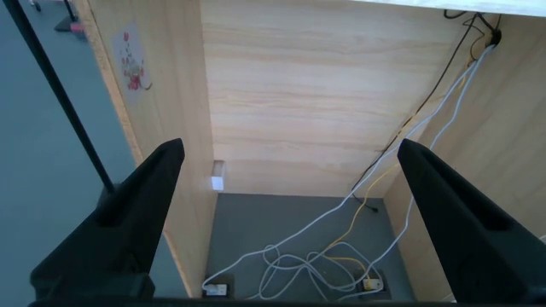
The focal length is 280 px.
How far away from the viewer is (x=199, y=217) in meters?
0.825

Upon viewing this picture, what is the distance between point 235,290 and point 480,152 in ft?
2.784

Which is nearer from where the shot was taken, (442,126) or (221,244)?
(442,126)

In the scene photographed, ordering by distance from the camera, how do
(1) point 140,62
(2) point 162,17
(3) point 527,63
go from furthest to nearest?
(3) point 527,63, (2) point 162,17, (1) point 140,62

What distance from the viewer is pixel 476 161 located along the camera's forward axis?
0.789 meters

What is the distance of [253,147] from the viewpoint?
3.373ft

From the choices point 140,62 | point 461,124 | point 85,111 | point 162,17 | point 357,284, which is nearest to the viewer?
point 140,62

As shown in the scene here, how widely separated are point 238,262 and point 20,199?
879 millimetres

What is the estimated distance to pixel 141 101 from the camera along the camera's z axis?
0.369 m

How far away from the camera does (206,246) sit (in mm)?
1008

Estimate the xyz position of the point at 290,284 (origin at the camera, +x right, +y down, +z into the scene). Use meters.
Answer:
(0.063, 0.427, 1.021)

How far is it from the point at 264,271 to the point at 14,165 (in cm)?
112.3

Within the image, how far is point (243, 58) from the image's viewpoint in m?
0.788

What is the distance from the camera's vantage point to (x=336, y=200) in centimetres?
123.5

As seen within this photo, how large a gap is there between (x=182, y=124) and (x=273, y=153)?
50.9cm

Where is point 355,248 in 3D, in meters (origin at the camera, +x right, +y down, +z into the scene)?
(0.317, 0.331, 1.116)

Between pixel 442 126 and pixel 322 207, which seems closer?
pixel 442 126

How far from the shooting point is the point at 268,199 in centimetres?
121.2

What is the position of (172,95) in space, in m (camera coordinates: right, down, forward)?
(-0.173, -0.116, 0.504)

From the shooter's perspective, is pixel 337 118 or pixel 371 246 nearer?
pixel 337 118

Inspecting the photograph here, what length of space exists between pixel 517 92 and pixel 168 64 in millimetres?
771

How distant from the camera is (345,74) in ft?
2.745

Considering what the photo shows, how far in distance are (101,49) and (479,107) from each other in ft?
2.883
